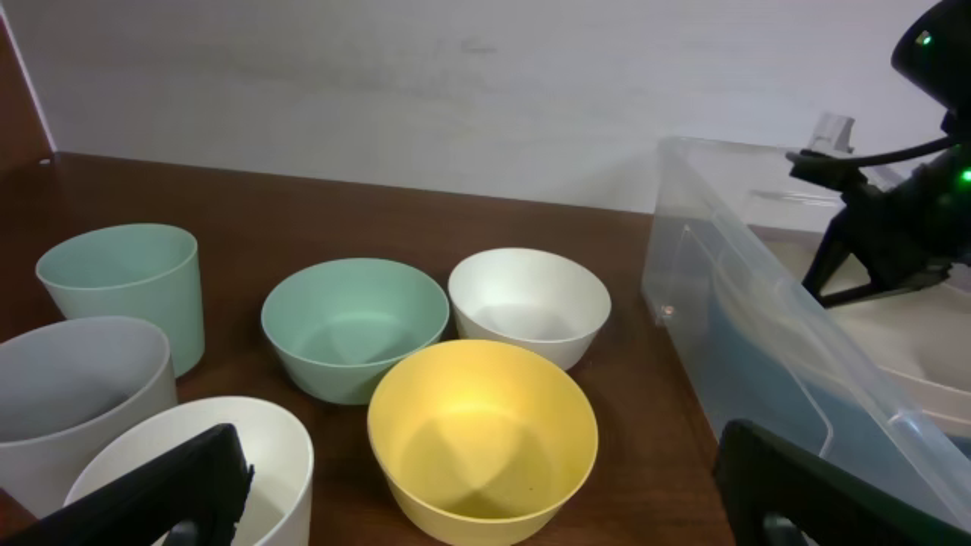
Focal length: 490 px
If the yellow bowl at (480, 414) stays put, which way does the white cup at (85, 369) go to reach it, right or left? Right
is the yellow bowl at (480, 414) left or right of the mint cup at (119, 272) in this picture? Right
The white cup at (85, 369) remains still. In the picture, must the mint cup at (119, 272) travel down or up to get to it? Down
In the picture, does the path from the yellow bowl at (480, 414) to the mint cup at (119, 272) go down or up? Up
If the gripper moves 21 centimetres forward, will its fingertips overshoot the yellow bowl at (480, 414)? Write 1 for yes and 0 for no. 1
